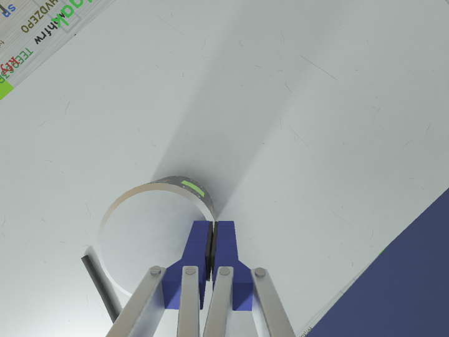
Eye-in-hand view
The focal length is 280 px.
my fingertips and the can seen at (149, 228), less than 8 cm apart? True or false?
True.
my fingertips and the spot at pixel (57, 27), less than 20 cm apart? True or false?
False.
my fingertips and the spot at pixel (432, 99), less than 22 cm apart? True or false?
False.
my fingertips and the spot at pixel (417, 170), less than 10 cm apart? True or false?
False.
